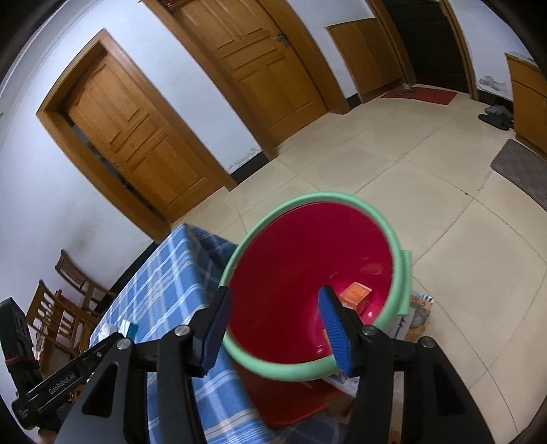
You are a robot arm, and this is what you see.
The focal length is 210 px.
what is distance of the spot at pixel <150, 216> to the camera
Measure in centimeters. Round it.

186 centimeters

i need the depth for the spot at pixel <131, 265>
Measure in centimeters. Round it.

189 centimeters

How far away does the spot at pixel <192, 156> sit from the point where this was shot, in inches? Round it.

68 inches

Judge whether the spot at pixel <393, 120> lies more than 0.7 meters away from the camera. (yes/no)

yes

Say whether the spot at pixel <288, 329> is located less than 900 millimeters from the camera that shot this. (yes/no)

yes

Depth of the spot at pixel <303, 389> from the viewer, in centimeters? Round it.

31 centimeters

